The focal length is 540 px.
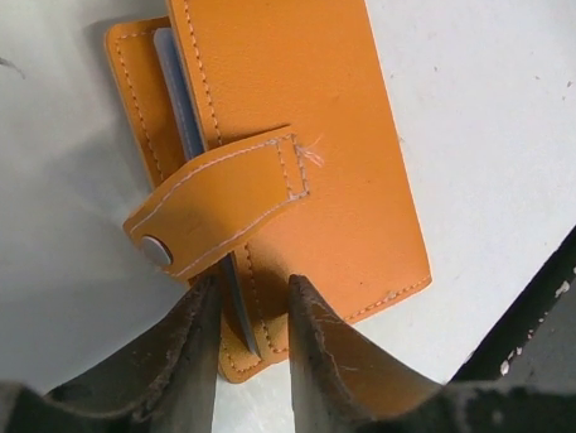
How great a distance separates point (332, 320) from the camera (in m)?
0.108

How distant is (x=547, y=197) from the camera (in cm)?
24.9

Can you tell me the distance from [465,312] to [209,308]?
128 millimetres

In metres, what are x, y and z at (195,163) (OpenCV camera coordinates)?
(-0.021, -0.012, 0.123)

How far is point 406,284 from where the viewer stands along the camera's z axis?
175 millimetres

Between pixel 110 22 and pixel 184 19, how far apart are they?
0.087ft

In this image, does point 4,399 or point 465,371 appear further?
point 465,371

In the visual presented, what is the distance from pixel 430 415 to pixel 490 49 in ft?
0.742

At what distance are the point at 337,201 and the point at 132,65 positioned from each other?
0.222 feet

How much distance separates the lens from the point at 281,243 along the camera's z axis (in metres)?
0.147

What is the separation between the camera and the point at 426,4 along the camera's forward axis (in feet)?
0.702

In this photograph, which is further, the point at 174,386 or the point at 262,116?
the point at 262,116

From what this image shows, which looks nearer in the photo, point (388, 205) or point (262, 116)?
point (262, 116)

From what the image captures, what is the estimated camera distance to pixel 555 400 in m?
0.034

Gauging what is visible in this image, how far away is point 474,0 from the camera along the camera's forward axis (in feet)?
0.755

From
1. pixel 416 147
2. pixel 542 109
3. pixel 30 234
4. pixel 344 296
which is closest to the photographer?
pixel 30 234

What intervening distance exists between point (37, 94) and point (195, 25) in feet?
0.142

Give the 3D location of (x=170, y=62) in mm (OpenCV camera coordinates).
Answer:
(-30, -39, 137)

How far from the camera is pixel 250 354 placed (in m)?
0.147

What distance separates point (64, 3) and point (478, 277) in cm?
17.5

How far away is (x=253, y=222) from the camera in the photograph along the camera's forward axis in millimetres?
133

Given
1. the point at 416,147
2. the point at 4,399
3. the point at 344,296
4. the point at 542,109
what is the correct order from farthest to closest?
1. the point at 542,109
2. the point at 416,147
3. the point at 344,296
4. the point at 4,399

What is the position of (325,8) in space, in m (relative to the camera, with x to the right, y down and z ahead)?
(0.011, -0.060, 0.157)
